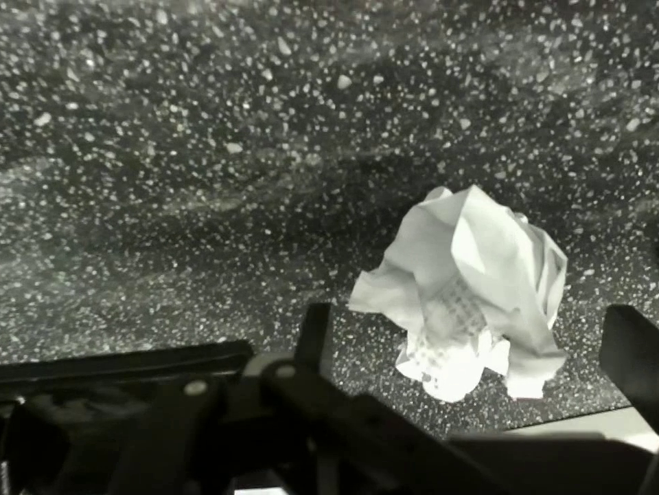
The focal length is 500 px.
The small wad seen at (482, 260) sits 150 mm from the camera.
The camera is separated from the surface at (337, 380) by 285 mm.
The straight-line distance between the surface at (371, 106) and the small wad seen at (482, 260) is 63 mm.
From the viewpoint of this photo, the surface at (640, 421) is 280 mm away.
